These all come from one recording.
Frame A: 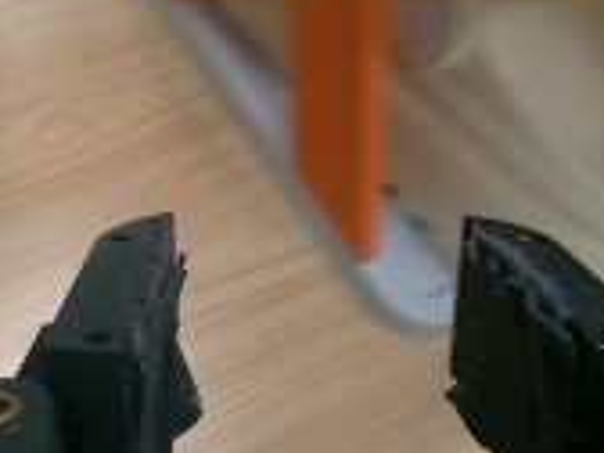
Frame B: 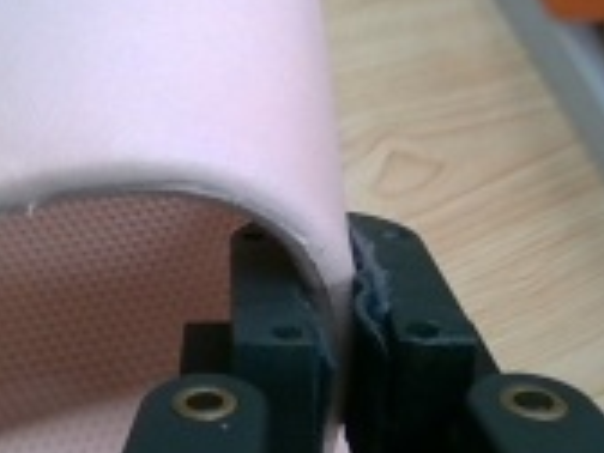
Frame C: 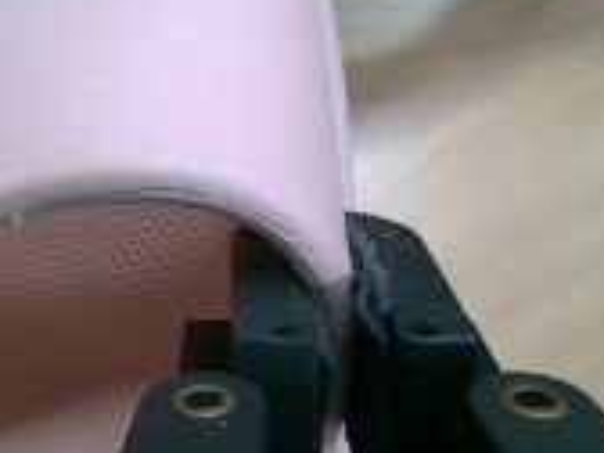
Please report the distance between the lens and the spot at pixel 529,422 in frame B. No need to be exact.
72 millimeters
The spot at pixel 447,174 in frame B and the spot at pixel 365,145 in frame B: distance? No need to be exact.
22 millimeters
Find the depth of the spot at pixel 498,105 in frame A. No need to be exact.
223 millimeters
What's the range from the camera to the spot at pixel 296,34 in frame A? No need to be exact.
222 millimeters
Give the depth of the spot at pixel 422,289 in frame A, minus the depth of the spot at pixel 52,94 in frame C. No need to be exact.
158 millimeters
